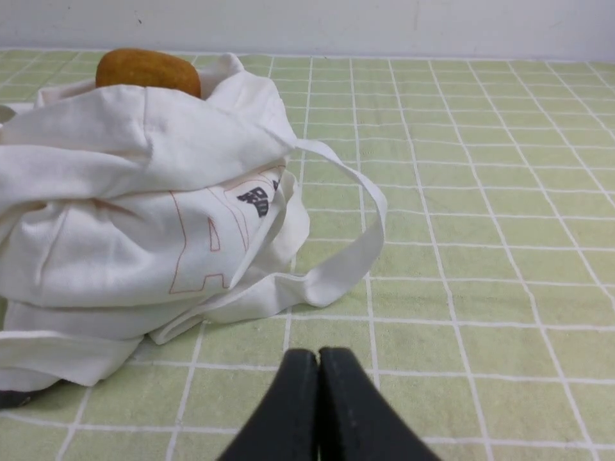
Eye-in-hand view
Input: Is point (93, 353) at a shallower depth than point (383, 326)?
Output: yep
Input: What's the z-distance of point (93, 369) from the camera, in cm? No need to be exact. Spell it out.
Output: twenty-six centimetres
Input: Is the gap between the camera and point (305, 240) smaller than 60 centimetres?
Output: yep
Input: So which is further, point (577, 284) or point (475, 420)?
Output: point (577, 284)
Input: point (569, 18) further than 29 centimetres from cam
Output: yep
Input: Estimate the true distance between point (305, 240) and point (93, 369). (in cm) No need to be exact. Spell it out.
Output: sixteen centimetres
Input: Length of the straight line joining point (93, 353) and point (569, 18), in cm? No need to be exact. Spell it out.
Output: sixty-three centimetres
